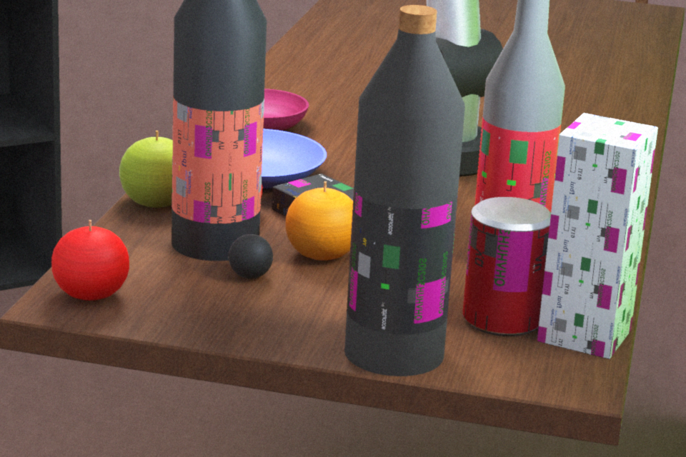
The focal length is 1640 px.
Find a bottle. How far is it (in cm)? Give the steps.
Location: (404, 205)
Edge pixels: (353, 187), (458, 194)
Size in the image = √((458 − 353)² + (194 − 187)²) = 105 px
True size ≈ 8.7 cm
Distance = focal length × true size ÷ size in the image = 1640 × 8.7 ÷ 105 = 135.9 cm
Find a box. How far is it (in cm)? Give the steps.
Location: (596, 233)
Edge pixels: (579, 351), (610, 119)
Size in the image = √((610 − 579)² + (351 − 119)²) = 234 px
True size ≈ 20.9 cm
Distance = focal length × true size ÷ size in the image = 1640 × 20.9 ÷ 234 = 146.5 cm
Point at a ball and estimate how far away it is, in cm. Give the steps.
Location: (251, 256)
Edge pixels: (250, 234), (250, 278)
Size in the image = 278 − 234 = 44 px
True size ≈ 4.1 cm
Distance = focal length × true size ÷ size in the image = 1640 × 4.1 ÷ 44 = 152.8 cm
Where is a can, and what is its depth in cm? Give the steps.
Location: (506, 265)
Edge pixels: (498, 335), (512, 197)
Size in the image = √((512 − 498)² + (335 − 197)²) = 139 px
True size ≈ 12.6 cm
Distance = focal length × true size ÷ size in the image = 1640 × 12.6 ÷ 139 = 148.7 cm
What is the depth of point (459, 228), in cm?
171.4
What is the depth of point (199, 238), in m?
1.599
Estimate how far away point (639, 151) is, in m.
1.388
